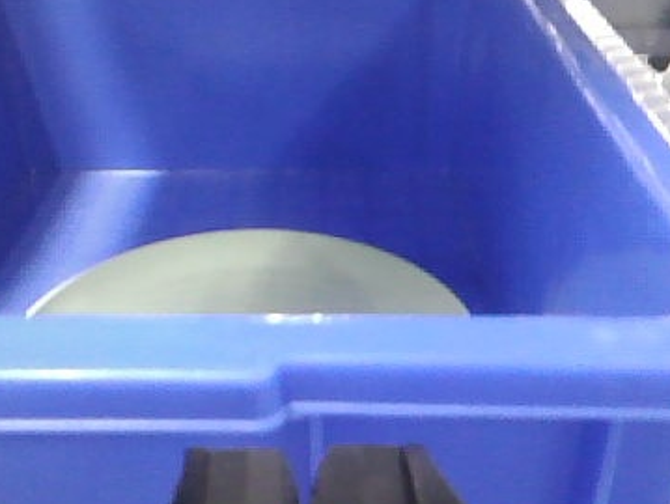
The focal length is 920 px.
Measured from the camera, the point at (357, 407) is 20 cm away.
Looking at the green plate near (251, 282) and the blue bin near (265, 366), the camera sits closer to the blue bin.
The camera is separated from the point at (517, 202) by 45 cm.
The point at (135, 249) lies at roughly 58 cm from the camera.
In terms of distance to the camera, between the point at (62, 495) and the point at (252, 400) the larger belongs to the point at (62, 495).
